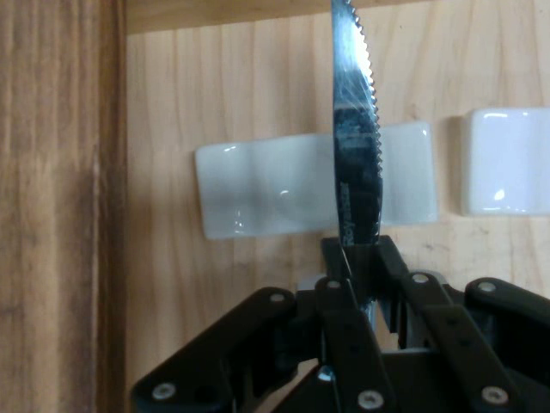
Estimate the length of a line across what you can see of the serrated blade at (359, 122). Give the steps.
True span ≈ 1.4 cm
Endpoints: (333, 123), (376, 122)
Span in pixels = √((376 − 333)² + (123 − 122)²) = 43 px
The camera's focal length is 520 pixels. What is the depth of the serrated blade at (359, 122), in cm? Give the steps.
Depth = focal length × true span ÷ span in pixels = 520 × 1.4 ÷ 43 = 16.9 cm
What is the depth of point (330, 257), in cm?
18.2
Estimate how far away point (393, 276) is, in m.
0.158
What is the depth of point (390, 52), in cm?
23.7
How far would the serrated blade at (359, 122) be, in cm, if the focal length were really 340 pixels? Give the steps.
Depth = focal length × true span ÷ span in pixels = 340 × 1.4 ÷ 43 = 11.1 cm
